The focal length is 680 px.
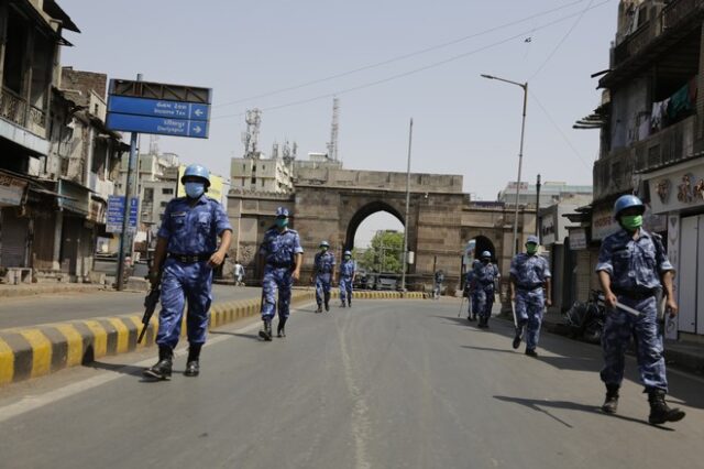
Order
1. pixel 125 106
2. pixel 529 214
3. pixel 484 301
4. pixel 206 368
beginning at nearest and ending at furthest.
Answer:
pixel 206 368 → pixel 484 301 → pixel 125 106 → pixel 529 214

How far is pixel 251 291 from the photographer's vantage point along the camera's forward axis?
3550 centimetres

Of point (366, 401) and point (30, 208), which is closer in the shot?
point (366, 401)

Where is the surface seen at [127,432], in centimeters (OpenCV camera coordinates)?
(-140, 123, 423)

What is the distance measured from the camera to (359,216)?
57375 millimetres

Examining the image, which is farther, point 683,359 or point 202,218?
point 683,359

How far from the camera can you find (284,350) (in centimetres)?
878

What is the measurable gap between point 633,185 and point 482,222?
34.6 m

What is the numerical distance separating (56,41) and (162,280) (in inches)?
851

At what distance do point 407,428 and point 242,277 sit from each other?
4731cm

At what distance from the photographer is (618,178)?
21312 millimetres

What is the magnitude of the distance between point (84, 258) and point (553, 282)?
885 inches

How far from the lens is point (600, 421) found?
5547 mm

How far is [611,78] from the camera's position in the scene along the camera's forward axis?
71.3 feet

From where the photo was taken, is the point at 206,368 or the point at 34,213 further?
the point at 34,213

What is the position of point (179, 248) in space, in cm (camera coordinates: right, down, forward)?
(-156, 12, 618)

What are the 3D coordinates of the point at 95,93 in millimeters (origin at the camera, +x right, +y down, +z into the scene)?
(-12183, -6704, 32312)

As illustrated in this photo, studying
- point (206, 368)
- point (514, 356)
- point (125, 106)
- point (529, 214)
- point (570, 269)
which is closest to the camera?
point (206, 368)

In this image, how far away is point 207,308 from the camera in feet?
21.0

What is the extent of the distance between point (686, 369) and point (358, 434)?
8.50m

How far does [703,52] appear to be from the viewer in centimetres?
1562

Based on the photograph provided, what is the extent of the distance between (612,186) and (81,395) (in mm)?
19808

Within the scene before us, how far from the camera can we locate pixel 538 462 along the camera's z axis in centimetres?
409
